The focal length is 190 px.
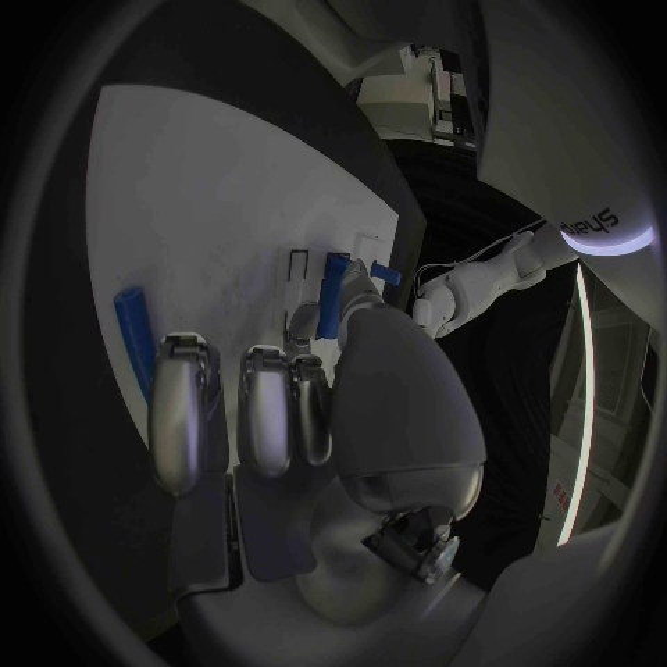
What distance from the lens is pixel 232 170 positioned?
82mm

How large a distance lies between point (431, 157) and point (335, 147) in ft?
4.068

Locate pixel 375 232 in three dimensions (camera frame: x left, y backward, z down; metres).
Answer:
(-0.069, -0.253, -0.117)

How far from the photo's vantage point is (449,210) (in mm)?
911

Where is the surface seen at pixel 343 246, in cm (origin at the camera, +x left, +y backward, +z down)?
(-1.7, -19.6, -7.5)

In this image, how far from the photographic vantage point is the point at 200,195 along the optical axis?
73mm

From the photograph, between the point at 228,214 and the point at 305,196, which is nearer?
the point at 228,214

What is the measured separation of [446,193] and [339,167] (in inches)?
46.29

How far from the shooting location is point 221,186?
81 mm

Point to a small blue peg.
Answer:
[135,338]

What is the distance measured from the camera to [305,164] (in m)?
0.121

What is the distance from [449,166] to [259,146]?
132.4cm

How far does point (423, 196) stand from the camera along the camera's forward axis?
971 millimetres

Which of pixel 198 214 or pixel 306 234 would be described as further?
pixel 306 234

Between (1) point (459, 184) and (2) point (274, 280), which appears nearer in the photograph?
(2) point (274, 280)

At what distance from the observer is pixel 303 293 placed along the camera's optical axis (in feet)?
0.515

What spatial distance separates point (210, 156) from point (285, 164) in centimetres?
5.4

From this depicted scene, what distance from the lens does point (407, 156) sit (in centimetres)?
95.1
